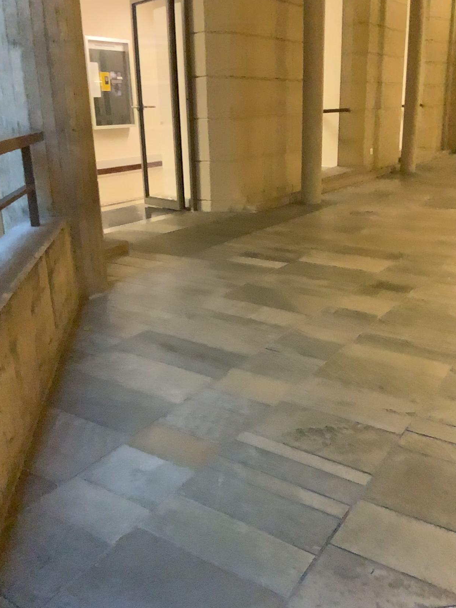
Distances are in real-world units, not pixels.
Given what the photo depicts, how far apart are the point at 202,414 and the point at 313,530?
2.26 feet

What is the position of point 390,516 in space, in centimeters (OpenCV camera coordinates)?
(43, 56, 157)

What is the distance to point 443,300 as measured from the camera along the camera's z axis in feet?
10.5

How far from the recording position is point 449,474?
1.72m

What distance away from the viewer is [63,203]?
3.10 metres

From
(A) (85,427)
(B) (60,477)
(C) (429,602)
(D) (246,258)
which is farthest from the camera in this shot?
(D) (246,258)

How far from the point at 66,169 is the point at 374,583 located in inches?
97.3

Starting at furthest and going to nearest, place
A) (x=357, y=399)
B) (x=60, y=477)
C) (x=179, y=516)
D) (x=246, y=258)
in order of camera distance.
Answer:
(x=246, y=258) > (x=357, y=399) > (x=60, y=477) > (x=179, y=516)

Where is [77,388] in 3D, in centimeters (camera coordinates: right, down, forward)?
(-59, 33, 231)

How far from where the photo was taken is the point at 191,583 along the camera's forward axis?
137 cm

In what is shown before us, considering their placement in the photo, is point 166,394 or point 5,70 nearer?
point 166,394

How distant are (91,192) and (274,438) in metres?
2.00

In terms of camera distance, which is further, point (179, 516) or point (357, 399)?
point (357, 399)

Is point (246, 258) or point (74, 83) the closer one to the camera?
point (74, 83)

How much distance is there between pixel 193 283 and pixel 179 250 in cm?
84

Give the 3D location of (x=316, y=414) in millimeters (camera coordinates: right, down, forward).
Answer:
(311, 388, 2091)

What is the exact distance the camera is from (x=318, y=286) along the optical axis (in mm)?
3514

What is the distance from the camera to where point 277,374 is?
94.3 inches

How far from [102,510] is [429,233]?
12.5 feet

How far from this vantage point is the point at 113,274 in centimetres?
380

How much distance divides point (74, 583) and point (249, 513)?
0.47 metres

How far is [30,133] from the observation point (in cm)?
290

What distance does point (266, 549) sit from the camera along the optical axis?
147cm
